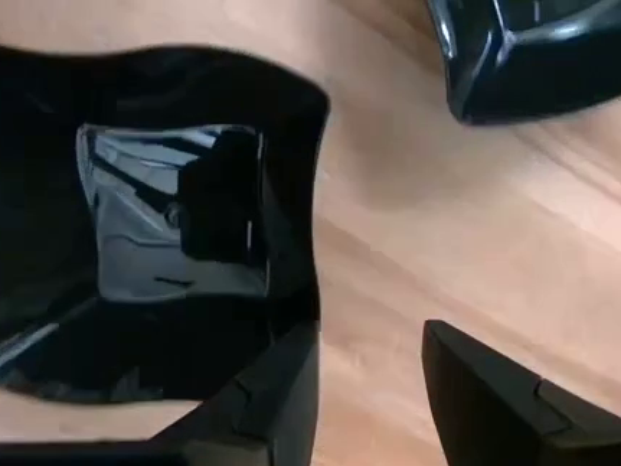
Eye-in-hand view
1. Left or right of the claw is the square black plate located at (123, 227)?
Left
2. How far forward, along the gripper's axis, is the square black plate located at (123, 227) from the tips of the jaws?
43 mm
